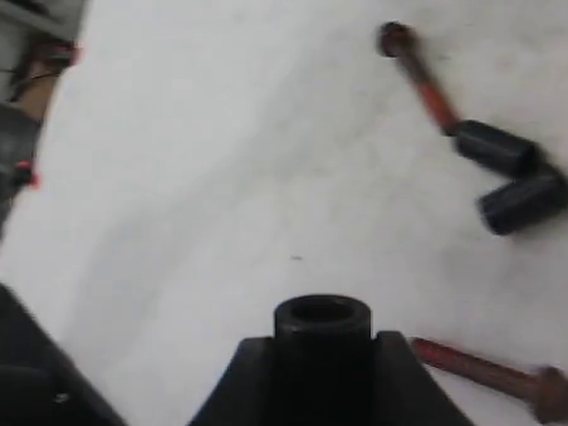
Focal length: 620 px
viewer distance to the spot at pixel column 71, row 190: 0.525 meters
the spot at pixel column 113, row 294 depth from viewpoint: 0.445 meters
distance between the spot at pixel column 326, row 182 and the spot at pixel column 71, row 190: 0.286 meters
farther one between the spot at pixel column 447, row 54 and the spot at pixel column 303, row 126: the spot at pixel column 303, row 126
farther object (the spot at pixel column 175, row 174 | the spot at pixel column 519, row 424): the spot at pixel column 175, row 174
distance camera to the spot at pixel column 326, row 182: 0.318 meters
